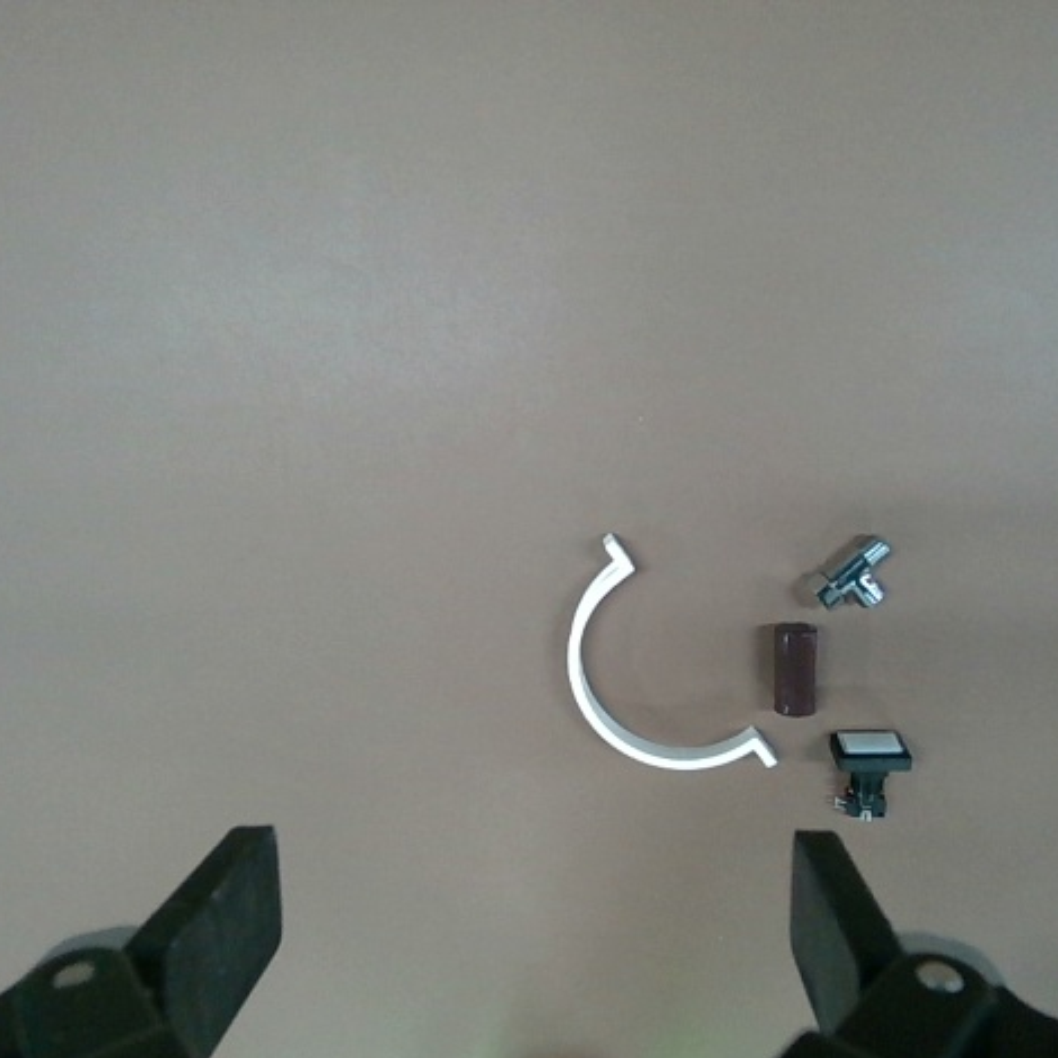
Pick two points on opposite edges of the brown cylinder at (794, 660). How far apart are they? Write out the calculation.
Actual size: about 6.3 cm
Edge pixels: (794, 624), (794, 714)
Apparent size = 714 - 624 = 90 px
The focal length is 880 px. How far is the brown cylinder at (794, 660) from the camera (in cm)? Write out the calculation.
Depth = focal length * actual size / apparent size = 880 * 6.3 / 90 = 61.6 cm
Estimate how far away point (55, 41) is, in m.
0.571
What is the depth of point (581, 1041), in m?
0.687
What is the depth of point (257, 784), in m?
0.660
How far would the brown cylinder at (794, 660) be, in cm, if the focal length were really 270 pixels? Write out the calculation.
Depth = focal length * actual size / apparent size = 270 * 6.3 / 90 = 18.9 cm
